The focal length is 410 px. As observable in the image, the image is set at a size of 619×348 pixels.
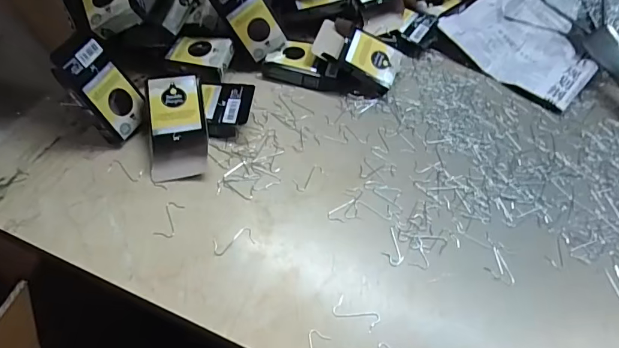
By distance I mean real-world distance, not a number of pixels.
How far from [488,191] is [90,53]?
0.395m

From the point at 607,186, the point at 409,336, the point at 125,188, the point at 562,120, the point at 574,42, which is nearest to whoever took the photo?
the point at 409,336

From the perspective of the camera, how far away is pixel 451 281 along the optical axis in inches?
13.71

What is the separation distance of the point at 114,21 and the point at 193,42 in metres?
0.087

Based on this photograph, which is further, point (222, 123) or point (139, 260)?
point (222, 123)

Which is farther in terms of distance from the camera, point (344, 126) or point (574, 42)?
point (574, 42)

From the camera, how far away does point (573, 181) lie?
419mm

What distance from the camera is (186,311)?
1.029 feet

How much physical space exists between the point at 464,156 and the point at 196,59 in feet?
0.994

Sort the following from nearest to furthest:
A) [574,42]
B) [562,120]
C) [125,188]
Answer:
[125,188] < [562,120] < [574,42]

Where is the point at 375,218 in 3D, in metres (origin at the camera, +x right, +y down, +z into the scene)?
(0.060, 0.041, 0.380)

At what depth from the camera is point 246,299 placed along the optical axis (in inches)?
12.81

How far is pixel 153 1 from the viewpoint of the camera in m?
0.461

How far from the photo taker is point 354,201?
390mm

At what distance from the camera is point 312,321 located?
318mm

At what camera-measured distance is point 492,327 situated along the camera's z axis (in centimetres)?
32.6

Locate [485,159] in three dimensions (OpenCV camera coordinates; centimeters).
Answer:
(18.3, -1.5, 43.0)

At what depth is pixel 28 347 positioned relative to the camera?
0.376 m

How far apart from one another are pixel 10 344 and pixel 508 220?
455 mm

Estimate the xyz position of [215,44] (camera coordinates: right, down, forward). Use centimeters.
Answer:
(-10.5, -14.5, 46.1)

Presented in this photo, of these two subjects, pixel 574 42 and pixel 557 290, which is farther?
pixel 574 42

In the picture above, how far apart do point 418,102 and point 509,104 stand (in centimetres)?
10.9

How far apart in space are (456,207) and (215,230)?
224mm
